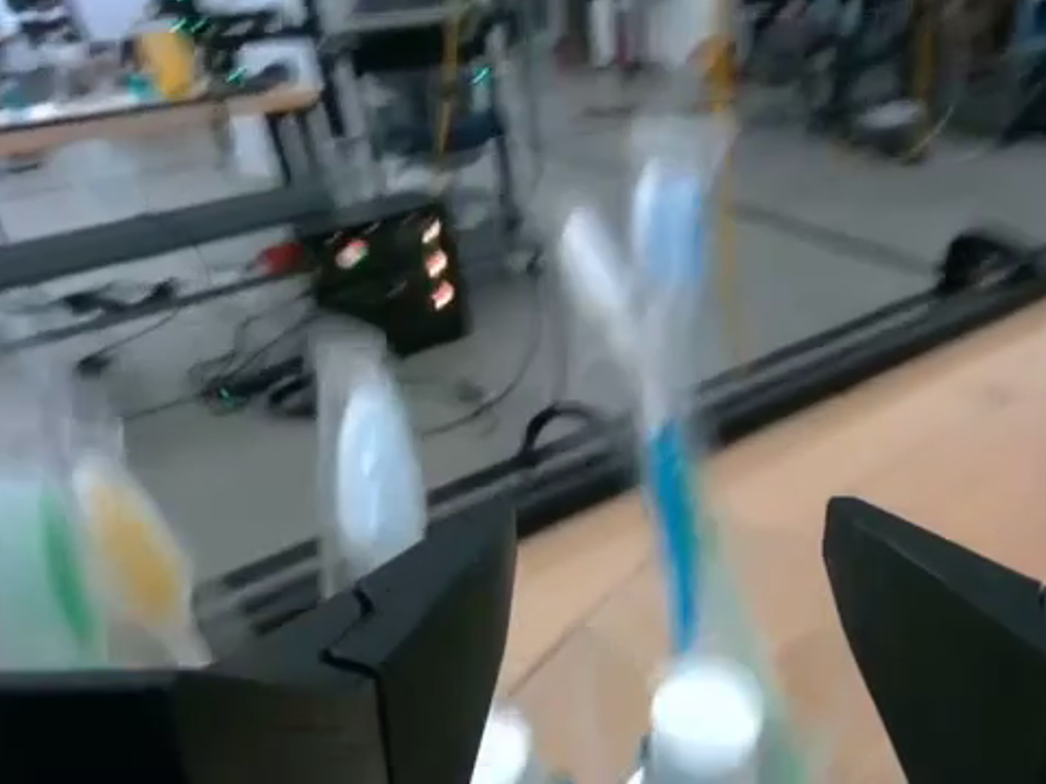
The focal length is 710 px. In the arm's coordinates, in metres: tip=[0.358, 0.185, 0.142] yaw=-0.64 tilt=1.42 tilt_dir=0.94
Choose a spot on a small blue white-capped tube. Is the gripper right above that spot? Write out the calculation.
Small blue white-capped tube: pixel (706, 708)
Where the gripper would land: (666, 732)
Error right in the picture ≈ 0.009 m
Error up in the picture ≈ 0.005 m
Picture right, in the arm's axes = (cos(yaw), sin(yaw)) = (cos(-0.64), sin(-0.64)) = (0.802, -0.597)
Picture up, in the arm's axes = (-sin(yaw), cos(yaw)) = (0.597, 0.802)
Move = error right * picture right + error up * picture up = 0.009 * (0.802, -0.597) + 0.005 * (0.597, 0.802) = (0.010, -0.001) m
New position = tip + move = (0.358, 0.185) + (0.010, -0.001) = (0.368, 0.184) m
Length of the move = sqrt(0.010^2 + (-0.001)^2) = 0.010 m
Lined up (within 0.02 m)? 0.010 < 0.02, so yes
